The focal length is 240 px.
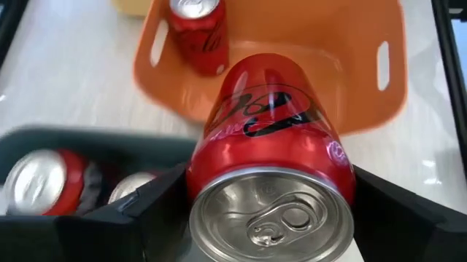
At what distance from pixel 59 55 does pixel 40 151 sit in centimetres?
26.7

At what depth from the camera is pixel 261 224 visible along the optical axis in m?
0.08

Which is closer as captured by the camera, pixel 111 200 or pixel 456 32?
pixel 111 200

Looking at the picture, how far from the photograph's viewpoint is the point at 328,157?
0.259 ft

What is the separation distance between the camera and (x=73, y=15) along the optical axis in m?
0.43

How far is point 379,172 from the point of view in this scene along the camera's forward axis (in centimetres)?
33.0

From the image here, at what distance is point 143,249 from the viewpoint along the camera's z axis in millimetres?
64

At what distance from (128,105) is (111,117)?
0.100ft

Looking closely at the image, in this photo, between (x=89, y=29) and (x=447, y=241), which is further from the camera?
(x=89, y=29)

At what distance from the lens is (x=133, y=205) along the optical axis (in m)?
0.07

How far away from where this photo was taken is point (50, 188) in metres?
0.21

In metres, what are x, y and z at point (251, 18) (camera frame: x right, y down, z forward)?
(0.024, -0.173, 0.352)

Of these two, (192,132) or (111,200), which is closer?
(111,200)

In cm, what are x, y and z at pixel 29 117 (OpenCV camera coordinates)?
(-33.0, -2.5, 37.4)

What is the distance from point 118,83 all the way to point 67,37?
0.14 meters

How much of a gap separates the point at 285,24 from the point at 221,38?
11.6cm

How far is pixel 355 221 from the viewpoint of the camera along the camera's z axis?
85 mm
